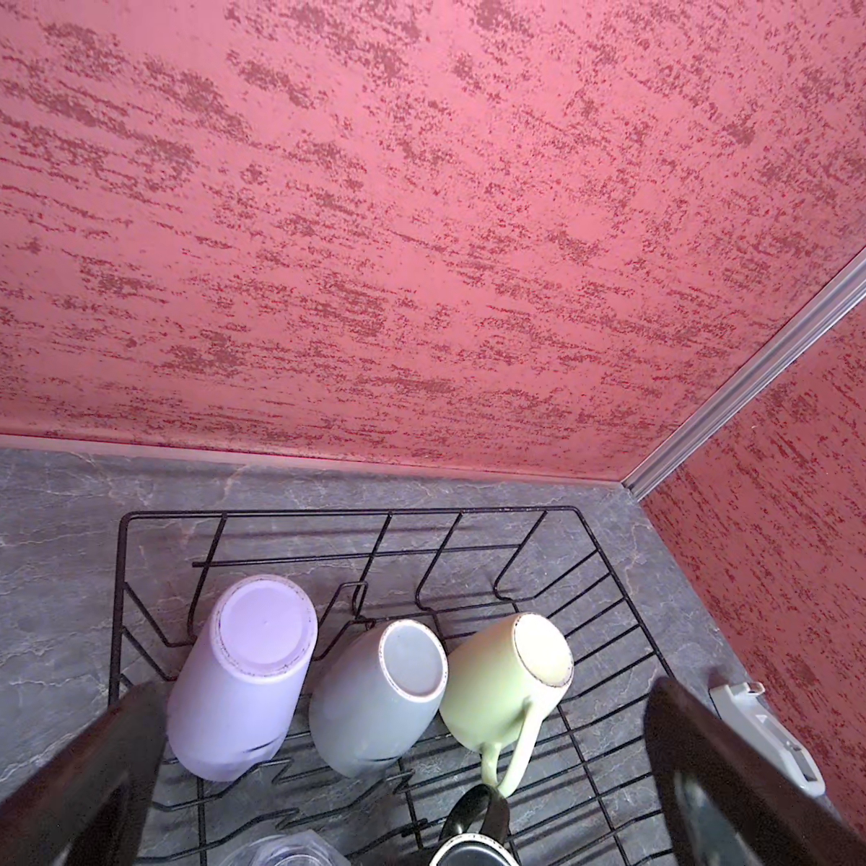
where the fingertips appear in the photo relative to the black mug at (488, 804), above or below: above
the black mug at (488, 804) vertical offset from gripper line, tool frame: down by 10.6 inches
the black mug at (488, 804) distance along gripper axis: 4.8 inches
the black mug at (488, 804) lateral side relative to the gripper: right
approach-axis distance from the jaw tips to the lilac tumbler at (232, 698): 4.3 inches
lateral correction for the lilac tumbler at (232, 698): left
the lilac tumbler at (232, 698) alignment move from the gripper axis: left by 3.6 inches / down by 6.0 inches
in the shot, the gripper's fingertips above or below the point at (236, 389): below
